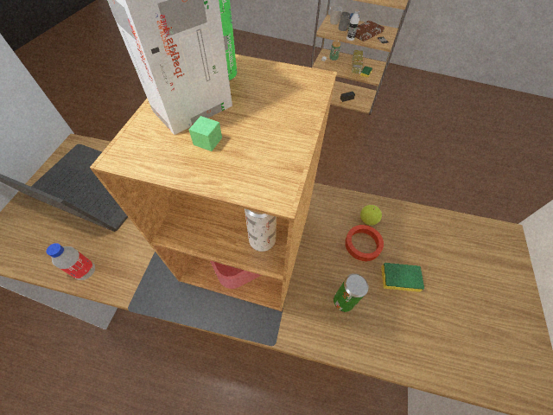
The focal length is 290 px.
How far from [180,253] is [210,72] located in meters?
0.466

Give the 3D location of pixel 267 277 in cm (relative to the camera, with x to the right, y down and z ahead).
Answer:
(-2.4, 18.5, 77.3)

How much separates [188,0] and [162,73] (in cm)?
8.3

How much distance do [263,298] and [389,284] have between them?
0.320 meters

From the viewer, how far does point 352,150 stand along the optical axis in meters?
2.239

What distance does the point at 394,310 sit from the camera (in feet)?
2.425

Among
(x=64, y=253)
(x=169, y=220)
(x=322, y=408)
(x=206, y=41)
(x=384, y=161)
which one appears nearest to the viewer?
(x=206, y=41)

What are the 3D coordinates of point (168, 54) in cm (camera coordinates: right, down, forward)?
(-12.6, -17.9, 34.4)

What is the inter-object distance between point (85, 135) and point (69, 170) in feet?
5.288

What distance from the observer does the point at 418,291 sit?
764 mm

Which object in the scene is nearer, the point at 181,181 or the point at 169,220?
the point at 181,181

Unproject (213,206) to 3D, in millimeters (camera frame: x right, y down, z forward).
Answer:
(-133, -3, 627)

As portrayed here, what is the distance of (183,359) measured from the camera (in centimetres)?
145.0

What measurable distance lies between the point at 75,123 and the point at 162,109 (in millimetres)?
2480

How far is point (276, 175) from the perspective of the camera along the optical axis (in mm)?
390

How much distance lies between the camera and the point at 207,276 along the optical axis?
773 millimetres

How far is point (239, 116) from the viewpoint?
1.483 ft

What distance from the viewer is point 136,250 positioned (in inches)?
32.12

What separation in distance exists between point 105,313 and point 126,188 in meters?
1.323

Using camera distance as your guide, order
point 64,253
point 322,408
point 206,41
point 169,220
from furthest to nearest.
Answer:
point 322,408 → point 64,253 → point 169,220 → point 206,41

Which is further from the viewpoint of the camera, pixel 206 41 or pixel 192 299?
pixel 192 299

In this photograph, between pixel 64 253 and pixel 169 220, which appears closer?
pixel 169 220

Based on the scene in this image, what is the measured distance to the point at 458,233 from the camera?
86.4 cm
